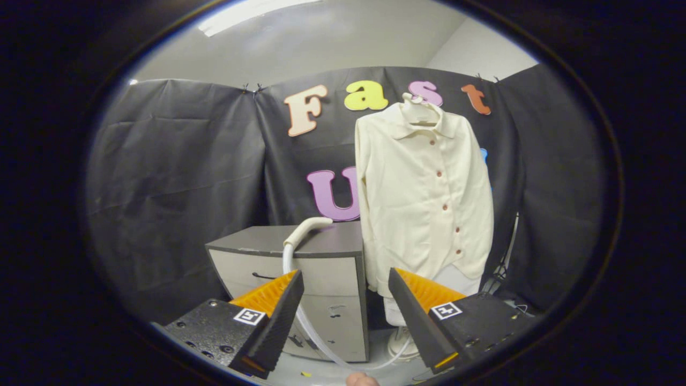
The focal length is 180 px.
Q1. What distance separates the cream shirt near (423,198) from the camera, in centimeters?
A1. 43.9 centimeters

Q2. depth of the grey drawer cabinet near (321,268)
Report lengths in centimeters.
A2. 41.2 centimeters

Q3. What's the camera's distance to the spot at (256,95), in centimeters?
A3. 88.1 centimeters

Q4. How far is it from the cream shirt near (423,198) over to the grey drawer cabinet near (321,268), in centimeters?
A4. 33.7 centimeters

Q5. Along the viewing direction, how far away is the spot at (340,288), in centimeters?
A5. 41.3 centimeters

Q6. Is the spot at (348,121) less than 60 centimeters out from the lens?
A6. nope

